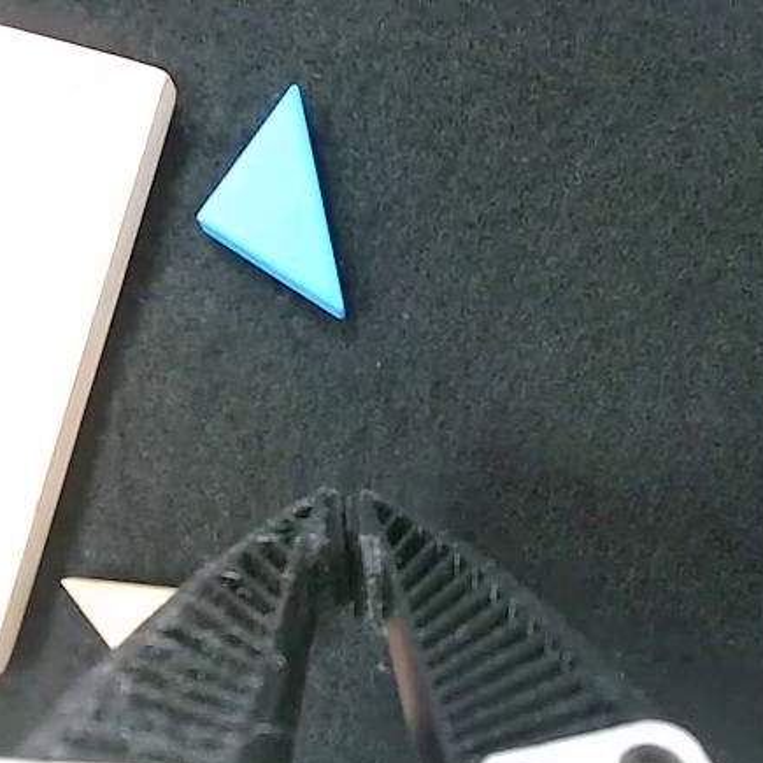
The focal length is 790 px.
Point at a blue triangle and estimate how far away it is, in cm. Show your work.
Position in the image: (263, 211)
Edges: (200, 225), (322, 200)
Apparent size = sqrt((322 - 200)**2 + (225 - 200)**2) = 125 px
True size ~ 2.4 cm
Depth = focal length * true size / apparent size = 790 * 2.4 / 125 = 15.2 cm
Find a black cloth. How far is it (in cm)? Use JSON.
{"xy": [656, 346], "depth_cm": 16.4}
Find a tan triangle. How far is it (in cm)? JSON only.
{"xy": [114, 606], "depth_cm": 14.6}
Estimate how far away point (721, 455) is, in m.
0.163
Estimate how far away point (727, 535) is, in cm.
16.1
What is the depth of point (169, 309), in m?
0.160
